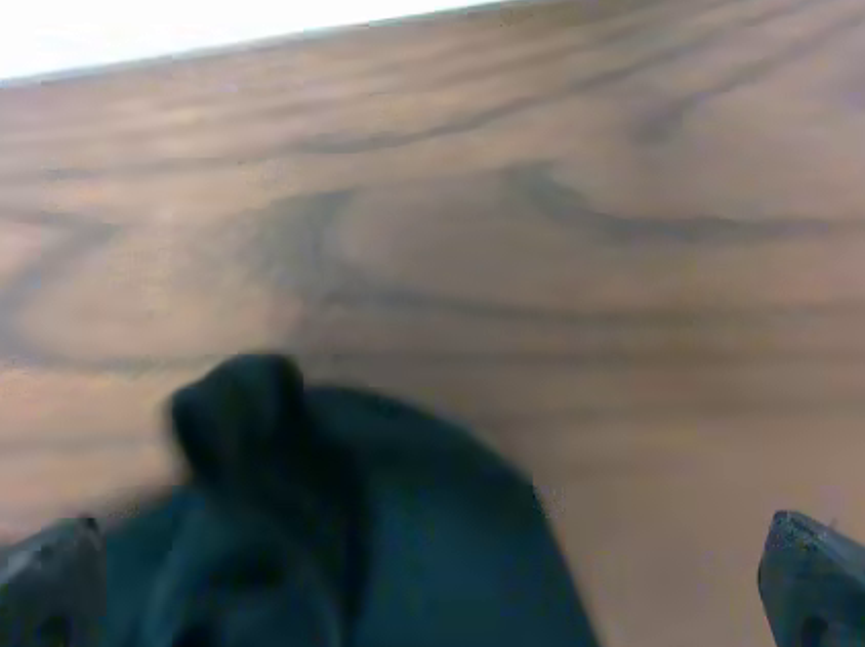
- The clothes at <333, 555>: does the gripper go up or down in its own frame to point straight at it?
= down
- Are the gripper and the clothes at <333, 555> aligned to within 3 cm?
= no
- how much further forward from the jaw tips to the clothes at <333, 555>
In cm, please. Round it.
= 6
